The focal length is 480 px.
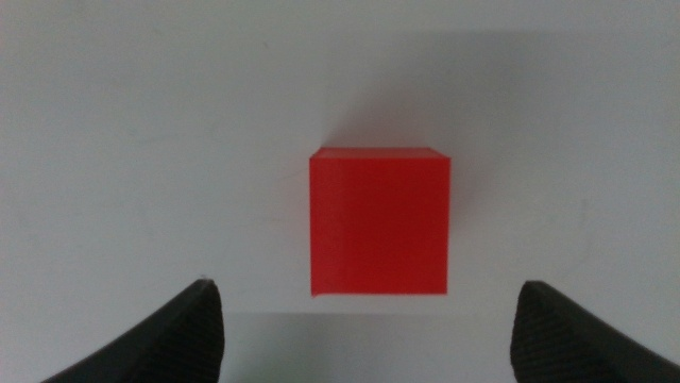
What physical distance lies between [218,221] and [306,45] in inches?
3.48

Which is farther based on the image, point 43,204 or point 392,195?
point 43,204

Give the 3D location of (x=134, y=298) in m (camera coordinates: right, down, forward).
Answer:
(-0.098, 0.051, 0.230)

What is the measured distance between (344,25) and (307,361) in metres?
0.157

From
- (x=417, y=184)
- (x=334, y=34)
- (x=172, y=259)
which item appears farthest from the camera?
(x=172, y=259)

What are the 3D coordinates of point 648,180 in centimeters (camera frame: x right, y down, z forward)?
(13.7, -0.5, 21.4)

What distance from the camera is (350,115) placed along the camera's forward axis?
211 mm

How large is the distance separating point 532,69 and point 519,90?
0.010 metres

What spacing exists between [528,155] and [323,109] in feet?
0.305

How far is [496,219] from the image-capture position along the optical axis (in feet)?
0.717

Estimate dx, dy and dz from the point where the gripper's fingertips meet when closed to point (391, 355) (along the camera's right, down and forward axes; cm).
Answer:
(1.8, 4.8, 11.4)

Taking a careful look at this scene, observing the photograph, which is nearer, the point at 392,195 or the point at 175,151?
the point at 392,195

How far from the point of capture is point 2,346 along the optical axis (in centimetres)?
23.7

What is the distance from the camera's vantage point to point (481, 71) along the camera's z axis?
0.207 meters

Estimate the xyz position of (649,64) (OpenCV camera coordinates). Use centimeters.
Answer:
(13.2, -5.4, 20.5)

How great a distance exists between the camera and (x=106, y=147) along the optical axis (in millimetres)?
216

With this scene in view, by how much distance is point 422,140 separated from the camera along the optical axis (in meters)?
0.212

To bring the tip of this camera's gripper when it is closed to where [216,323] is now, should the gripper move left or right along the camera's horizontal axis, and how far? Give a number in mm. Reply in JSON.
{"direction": "left", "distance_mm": 35}

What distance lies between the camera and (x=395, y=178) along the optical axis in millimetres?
166

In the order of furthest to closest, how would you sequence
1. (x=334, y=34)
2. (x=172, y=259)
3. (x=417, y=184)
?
(x=172, y=259), (x=334, y=34), (x=417, y=184)

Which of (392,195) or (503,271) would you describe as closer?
(392,195)

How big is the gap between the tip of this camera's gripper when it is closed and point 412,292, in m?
0.060

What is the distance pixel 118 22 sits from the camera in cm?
20.6

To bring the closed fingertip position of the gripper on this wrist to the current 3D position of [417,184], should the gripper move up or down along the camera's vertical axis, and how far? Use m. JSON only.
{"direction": "up", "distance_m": 0.034}

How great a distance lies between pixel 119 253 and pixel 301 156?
3.82 inches

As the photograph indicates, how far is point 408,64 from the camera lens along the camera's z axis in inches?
8.14
